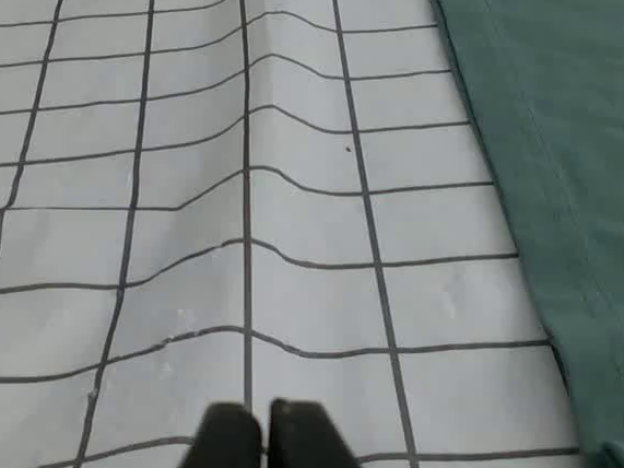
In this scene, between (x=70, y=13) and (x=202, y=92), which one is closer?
(x=202, y=92)

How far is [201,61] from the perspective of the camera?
0.44 metres

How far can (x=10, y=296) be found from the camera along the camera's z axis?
0.33 meters

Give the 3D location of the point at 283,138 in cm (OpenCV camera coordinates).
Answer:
(-1.1, -3.6, 37.3)

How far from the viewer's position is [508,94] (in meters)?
0.40

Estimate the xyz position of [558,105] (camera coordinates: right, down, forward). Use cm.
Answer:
(9.6, -5.0, 39.4)

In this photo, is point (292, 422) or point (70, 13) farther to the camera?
point (70, 13)

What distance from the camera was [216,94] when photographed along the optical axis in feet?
1.35

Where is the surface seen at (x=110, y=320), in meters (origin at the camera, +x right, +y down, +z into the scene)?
(-0.065, 0.028, 0.316)

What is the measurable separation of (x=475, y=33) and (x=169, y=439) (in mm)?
254

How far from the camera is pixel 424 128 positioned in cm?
39.1

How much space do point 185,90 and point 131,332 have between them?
0.15 metres

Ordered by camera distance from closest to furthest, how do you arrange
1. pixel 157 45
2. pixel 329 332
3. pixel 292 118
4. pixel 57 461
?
pixel 57 461 < pixel 329 332 < pixel 292 118 < pixel 157 45

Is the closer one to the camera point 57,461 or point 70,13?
point 57,461

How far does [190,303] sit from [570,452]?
0.12m

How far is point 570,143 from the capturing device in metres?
0.38

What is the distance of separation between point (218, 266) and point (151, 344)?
0.03m

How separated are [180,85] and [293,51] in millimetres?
51

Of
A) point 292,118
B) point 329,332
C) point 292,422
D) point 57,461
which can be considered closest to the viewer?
point 292,422

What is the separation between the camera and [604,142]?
0.38 m

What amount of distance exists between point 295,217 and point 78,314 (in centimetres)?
8.1

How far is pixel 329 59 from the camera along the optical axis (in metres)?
0.43

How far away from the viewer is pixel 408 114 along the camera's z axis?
0.40 meters
